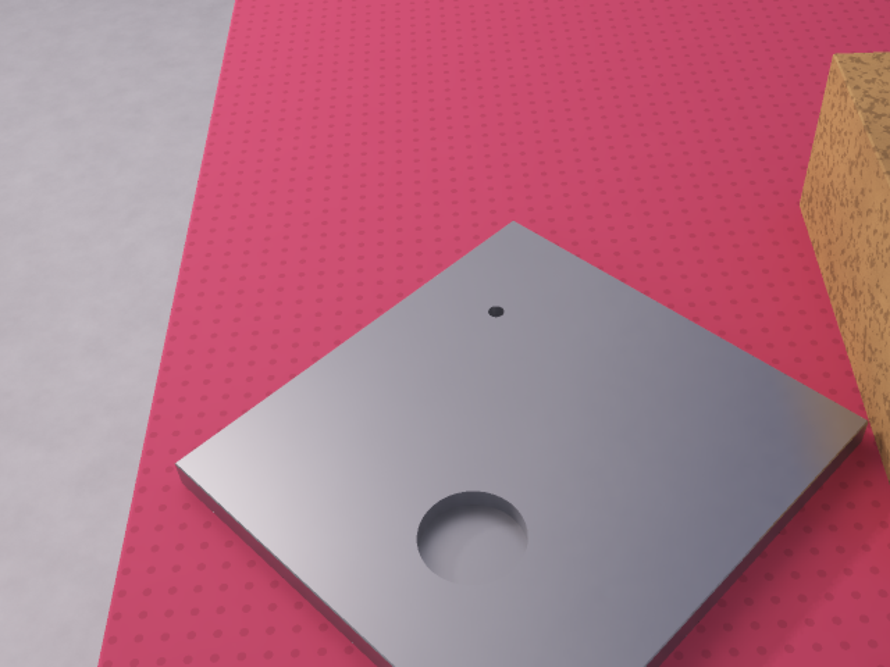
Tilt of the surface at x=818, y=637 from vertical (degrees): 90 degrees
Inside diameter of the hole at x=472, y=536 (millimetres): 44 millimetres
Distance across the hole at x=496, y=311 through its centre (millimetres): 8 millimetres
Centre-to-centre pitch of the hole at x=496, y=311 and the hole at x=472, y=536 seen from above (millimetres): 127 millimetres
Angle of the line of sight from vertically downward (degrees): 45 degrees
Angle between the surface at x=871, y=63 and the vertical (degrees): 90 degrees
